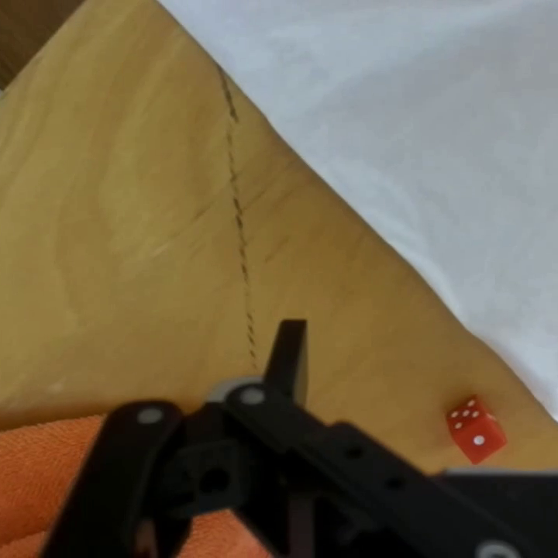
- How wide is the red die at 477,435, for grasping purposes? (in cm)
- 1.6 cm.
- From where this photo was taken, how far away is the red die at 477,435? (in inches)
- 7.9 in.
